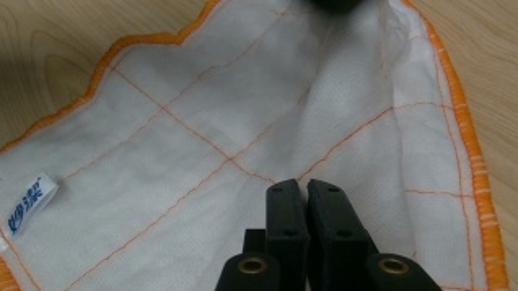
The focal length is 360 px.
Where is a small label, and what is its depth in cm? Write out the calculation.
Position in the image: (39, 191)
Opposite edges: (9, 225), (50, 181)
Size in the image = sqrt((50 - 9)^2 + (225 - 181)^2) = 60 px
Actual size: about 2.4 cm
Depth = focal length * actual size / size in the image = 360 * 2.4 / 60 = 14.4 cm
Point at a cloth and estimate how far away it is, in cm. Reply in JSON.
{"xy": [285, 93], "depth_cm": 17.0}
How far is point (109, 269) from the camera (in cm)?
12.4
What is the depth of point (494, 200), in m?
0.134
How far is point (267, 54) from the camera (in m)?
0.182
